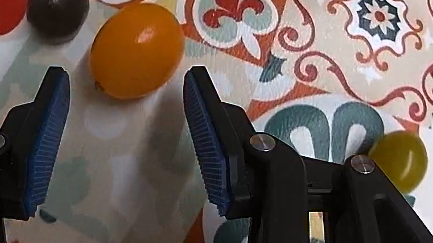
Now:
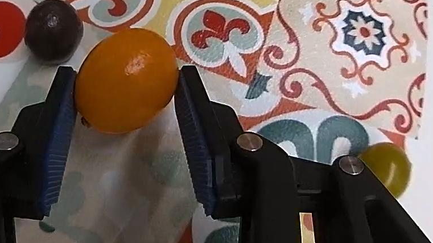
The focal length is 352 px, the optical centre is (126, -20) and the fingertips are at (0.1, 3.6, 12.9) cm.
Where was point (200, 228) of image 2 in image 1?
[211, 219]
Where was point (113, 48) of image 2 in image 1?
[120, 27]
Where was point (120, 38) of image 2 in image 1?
[128, 16]
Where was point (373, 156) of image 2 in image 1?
[389, 144]
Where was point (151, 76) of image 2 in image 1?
[160, 56]
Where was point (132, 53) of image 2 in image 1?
[140, 31]
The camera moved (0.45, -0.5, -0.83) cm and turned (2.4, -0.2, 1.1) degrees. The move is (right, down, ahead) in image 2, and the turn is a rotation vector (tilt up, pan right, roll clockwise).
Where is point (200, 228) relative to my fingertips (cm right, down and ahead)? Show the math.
Same point in image 1: (211, 219)
Lens distortion: significant, but it mostly cancels in the depth
Corrected for the turn = (211, 219) rotated by (-2.4, 0.2, -1.1) degrees = (220, 240)
Shift in x = 220 - 200 = 20 px
Pixels from centre = 220 - 126 = 94 px
Depth = (focal length · move right - pixels from centre · move ahead) / shift = (352 · 0.45 - 94 · (-0.83)) / 20 = (158.4 - (-78.02)) / 20 = 236.42 / 20 = 11.8 cm
Right of the camera ≈ 3.1 cm
Down from the camera ≈ 10.4 cm
From the fingertips = (right, down, depth) - fingertips = (3.1, 10.4, 11.8) - (0.1, 3.6, 12.9) = (3.0, 6.8, -1.1) cm
Is that point where the fingertips would close? no
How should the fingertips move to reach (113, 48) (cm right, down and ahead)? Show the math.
Same point in image 1: (120, 27)
Lens distortion: small
Corrected for the turn = (120, 27) rotated by (-2.4, 0.2, -1.1) degrees = (122, 42)
Shift in x = 122 - 113 = 9 px, too small to triangulate
Estimated depth ≈ 11.4 cm
Right of the camera = (x - centre x) · depth / focal length = (113 - 126) · 11.4 / 352 = -0.4 cm
Down from the camera = (y - centre y) · depth / focal length = (48 - (-20)) · 11.4 / 352 = 2.2 cm
From the fingertips = (right, down, depth) - fingertips = (-0.4, 2.2, 11.4) - (0.1, 3.6, 12.9) = (-0.5, -1.4, -1.5) cm
Is that point where the fingertips would close? maybe
